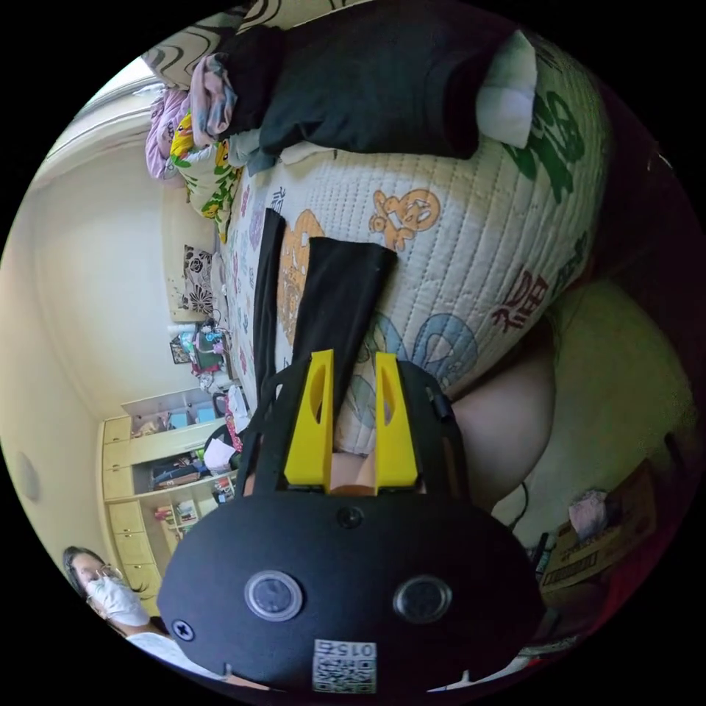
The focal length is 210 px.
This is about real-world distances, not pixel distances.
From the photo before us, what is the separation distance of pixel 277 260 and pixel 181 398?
3.376 metres

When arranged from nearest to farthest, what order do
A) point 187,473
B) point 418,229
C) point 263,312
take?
point 418,229
point 263,312
point 187,473

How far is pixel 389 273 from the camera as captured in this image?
0.485 ft

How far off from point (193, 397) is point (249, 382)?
2702 mm

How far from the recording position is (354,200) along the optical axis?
152 mm

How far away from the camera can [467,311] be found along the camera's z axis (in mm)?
134

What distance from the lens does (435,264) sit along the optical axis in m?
0.126

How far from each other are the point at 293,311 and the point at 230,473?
277.8 centimetres

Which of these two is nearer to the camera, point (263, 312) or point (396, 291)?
point (396, 291)

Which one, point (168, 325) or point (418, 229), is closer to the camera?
point (418, 229)

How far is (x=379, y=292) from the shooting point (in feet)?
0.513

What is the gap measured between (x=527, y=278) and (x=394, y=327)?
111 mm

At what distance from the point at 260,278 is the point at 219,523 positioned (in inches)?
16.15

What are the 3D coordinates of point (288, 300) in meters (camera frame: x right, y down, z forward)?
(-0.097, -0.085, 0.290)

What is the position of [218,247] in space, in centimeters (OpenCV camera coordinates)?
(-126.3, -102.2, 151.7)

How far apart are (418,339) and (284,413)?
11.5 cm

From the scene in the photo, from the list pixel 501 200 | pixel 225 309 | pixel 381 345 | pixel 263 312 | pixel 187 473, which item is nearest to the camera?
pixel 501 200

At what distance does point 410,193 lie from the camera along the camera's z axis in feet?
0.380

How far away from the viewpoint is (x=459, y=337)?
148 mm

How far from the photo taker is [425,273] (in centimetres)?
13.3

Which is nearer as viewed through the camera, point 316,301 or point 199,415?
point 316,301

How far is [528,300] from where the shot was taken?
129 mm

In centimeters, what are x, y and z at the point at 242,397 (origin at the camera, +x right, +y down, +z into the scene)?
(-104.2, 36.2, 174.5)
